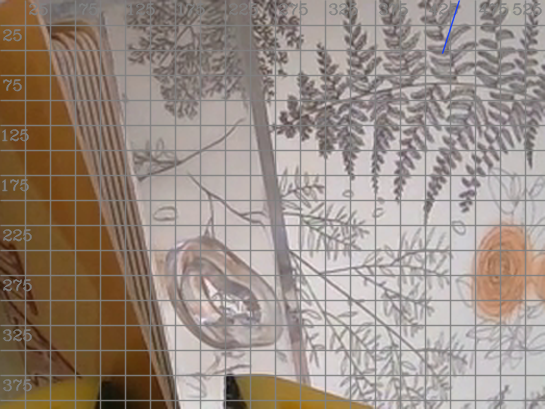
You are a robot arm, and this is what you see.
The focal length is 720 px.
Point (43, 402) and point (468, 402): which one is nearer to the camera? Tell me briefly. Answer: Going with point (43, 402).
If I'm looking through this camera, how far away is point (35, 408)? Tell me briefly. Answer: Estimated at 8.0 cm.
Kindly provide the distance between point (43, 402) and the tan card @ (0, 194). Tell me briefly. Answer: They're about 2.8 cm apart.
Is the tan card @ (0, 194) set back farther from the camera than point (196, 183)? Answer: No
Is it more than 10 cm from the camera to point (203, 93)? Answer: Yes
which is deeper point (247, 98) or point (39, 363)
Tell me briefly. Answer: That would be point (247, 98).
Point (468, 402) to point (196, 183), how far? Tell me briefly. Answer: Straight line: 16.8 cm.
